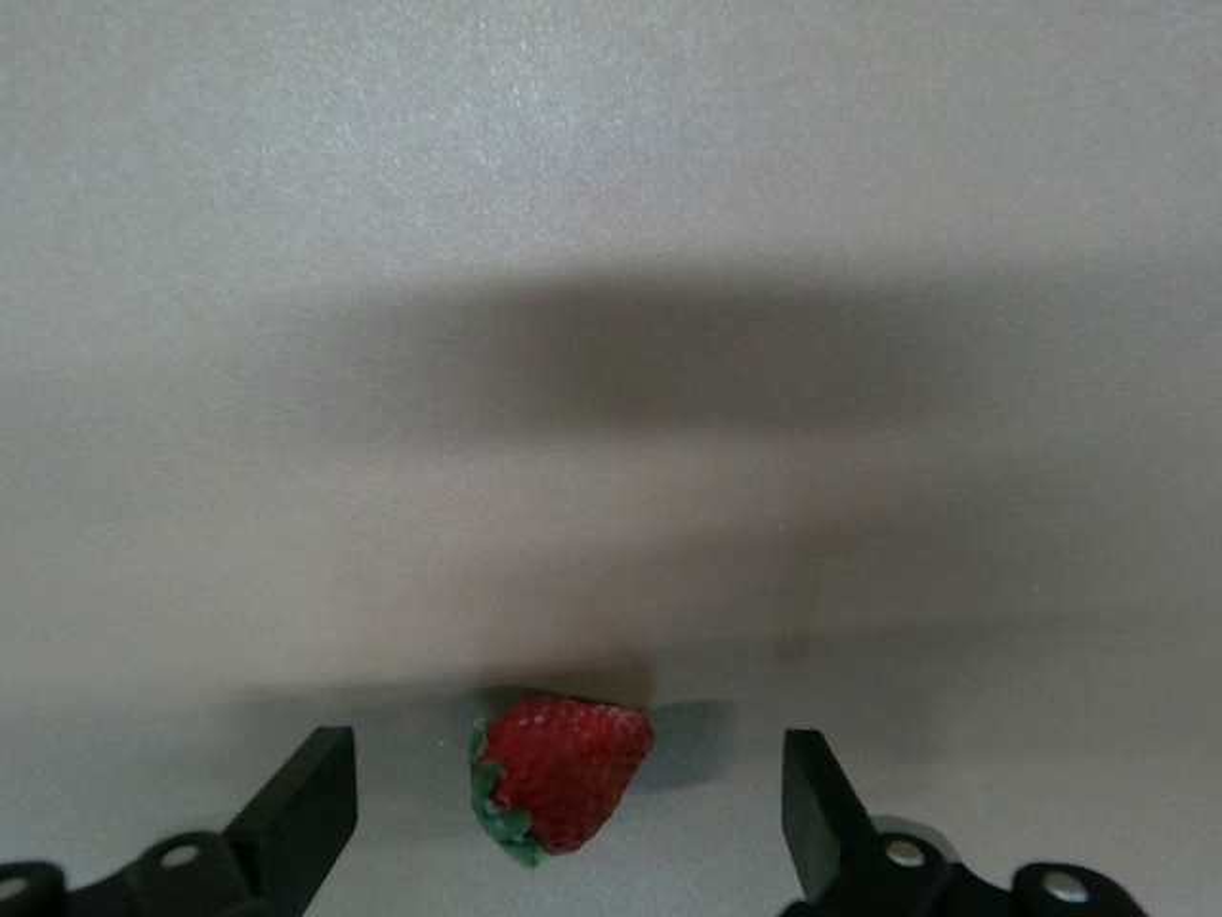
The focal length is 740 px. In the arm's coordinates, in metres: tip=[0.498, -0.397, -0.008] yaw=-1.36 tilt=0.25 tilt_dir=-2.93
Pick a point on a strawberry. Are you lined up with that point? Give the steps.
Strawberry: at (560, 774)
Spot straight below the gripper: (570, 746)
Offset right in the image ≈ 0.000 m
Offset up in the image ≈ 0.011 m, after correcting for the viewing angle (in raw pixels, the point is below the landing spot)
Image right, in the arm's axes = (cos(yaw), sin(yaw)) = (cos(-1.36), sin(-1.36)) = (0.209, -0.978)
Image up, in the arm's axes = (-sin(yaw), cos(yaw)) = (0.978, 0.209)
Move = offset right × image right + offset up × image up = 0.000 × (0.209, -0.978) + 0.011 × (0.978, 0.209) = (0.011, 0.002) m
Goal = tip + move = (0.498, -0.397) + (0.011, 0.002) = (0.509, -0.395) m
Length of the move = √(0.011² + 0.002²) = 0.011 m
Lined up (within 0.02 m)? 0.011 < 0.02, so yes
